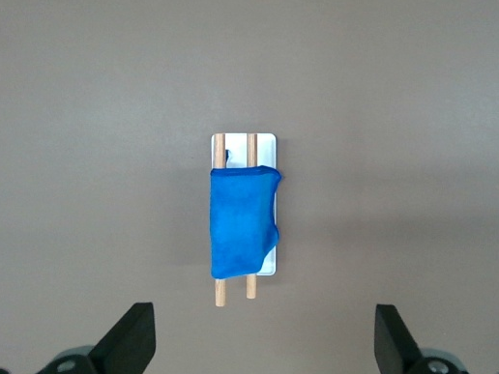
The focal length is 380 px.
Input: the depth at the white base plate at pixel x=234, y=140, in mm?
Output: The white base plate at pixel x=234, y=140 sits about 584 mm away.
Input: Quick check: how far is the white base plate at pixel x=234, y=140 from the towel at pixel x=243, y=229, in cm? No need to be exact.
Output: Close to 15 cm.
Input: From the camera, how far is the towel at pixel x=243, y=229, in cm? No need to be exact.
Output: Close to 52 cm.
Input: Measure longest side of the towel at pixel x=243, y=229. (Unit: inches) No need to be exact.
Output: It's about 6 in long.
